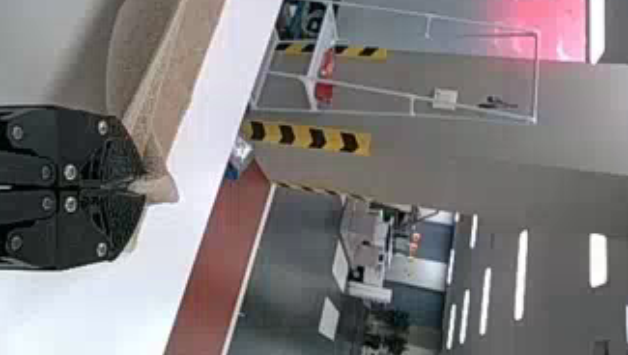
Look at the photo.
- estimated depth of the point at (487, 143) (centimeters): 224
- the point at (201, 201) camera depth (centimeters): 59
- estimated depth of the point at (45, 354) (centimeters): 36
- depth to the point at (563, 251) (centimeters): 473
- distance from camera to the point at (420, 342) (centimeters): 1331
